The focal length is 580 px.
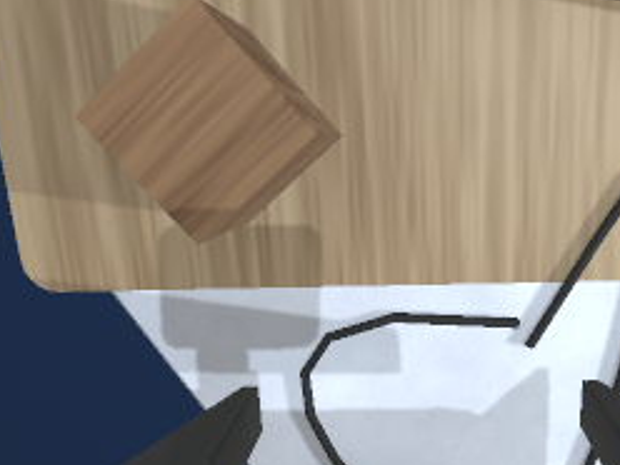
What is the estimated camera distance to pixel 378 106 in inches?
6.77

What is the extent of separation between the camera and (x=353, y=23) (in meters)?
0.17

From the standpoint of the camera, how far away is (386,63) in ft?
0.56

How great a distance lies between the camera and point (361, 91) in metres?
0.17

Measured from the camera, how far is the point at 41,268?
20.3 cm

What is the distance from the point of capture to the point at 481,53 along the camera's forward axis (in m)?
0.16

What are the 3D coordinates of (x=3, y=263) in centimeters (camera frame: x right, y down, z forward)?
(-50.8, 6.0, 111.2)

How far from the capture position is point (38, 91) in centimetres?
19.3

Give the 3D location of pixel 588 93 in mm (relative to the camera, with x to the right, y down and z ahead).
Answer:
(81, -40, 158)

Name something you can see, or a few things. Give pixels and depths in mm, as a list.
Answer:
- cube (208,121): 142 mm

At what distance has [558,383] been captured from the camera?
0.566 ft
